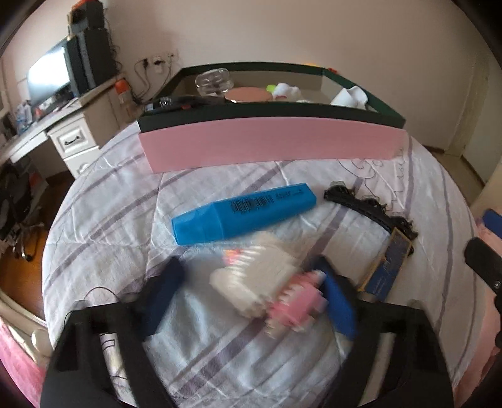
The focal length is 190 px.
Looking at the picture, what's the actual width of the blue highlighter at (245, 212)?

Approx. 2.5 cm.

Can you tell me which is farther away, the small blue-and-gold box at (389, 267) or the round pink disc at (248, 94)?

The round pink disc.

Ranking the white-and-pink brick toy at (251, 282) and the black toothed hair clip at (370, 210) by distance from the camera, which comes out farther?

The black toothed hair clip.

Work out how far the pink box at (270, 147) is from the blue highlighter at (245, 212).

Approx. 7.4 cm.

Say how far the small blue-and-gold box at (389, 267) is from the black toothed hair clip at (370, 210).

Approx. 5.0 cm.

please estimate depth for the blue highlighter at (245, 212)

Approx. 12.0 cm.

